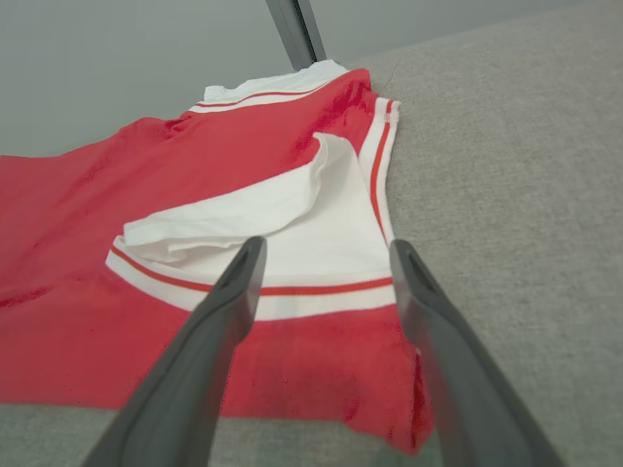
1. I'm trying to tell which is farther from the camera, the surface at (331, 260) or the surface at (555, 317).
the surface at (331, 260)
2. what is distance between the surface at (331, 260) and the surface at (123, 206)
16.7 centimetres
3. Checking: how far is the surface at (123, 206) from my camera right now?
22.7 centimetres
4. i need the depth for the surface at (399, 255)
9.6 centimetres
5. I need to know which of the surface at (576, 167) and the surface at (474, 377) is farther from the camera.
the surface at (576, 167)
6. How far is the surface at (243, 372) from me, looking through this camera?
12.6 centimetres
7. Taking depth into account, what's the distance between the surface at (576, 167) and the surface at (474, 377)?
12.7 centimetres
